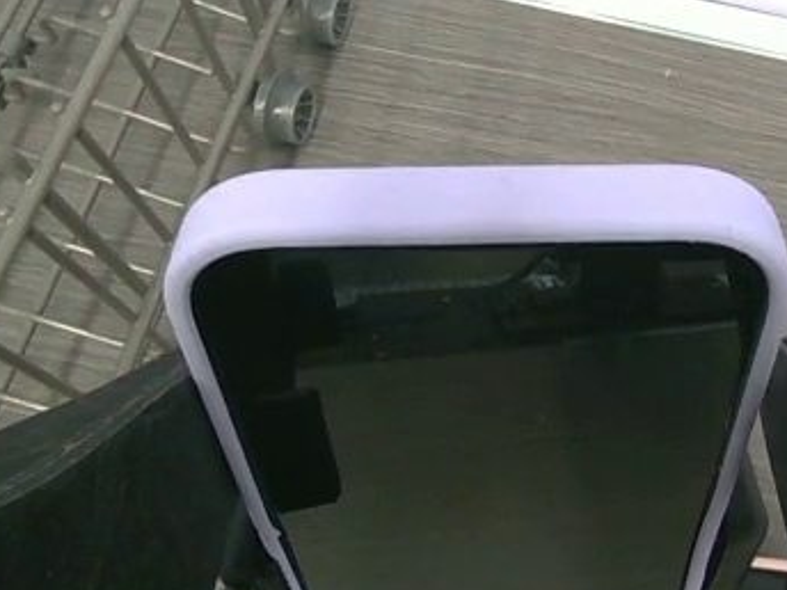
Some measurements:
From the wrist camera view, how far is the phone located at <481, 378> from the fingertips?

My estimate: 2.7 cm.

